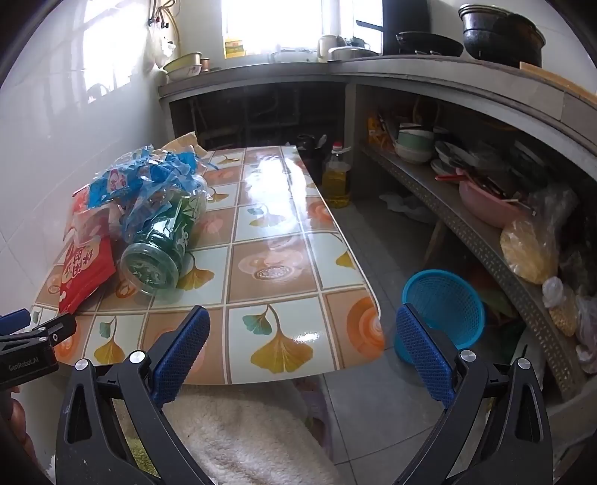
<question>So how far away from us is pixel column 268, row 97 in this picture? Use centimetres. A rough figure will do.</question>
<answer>126 centimetres</answer>
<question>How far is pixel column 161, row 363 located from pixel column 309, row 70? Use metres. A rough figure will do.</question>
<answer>1.33 metres</answer>
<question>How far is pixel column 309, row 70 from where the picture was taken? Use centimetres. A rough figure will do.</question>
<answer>97 centimetres</answer>
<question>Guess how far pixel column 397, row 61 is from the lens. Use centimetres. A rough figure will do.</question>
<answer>48 centimetres</answer>
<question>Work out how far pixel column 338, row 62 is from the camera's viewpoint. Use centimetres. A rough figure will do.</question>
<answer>85 centimetres</answer>
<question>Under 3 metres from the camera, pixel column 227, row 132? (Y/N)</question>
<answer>Y</answer>
